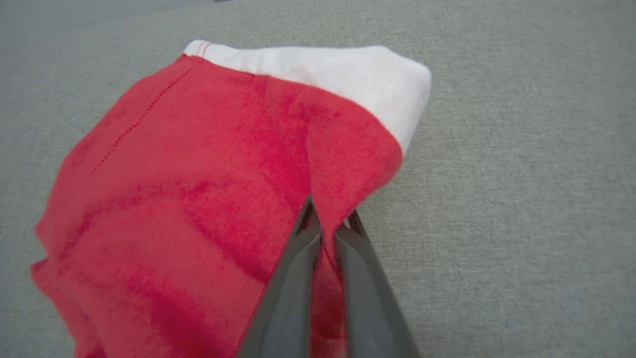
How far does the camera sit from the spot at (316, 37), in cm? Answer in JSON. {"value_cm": 19.8}
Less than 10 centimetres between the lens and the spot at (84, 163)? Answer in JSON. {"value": false}
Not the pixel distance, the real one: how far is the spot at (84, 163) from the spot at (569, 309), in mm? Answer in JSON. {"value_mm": 282}
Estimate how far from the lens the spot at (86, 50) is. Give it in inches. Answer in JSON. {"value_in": 9.0}
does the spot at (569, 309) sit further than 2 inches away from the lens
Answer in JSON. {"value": true}
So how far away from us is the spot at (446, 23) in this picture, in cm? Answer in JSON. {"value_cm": 19.3}
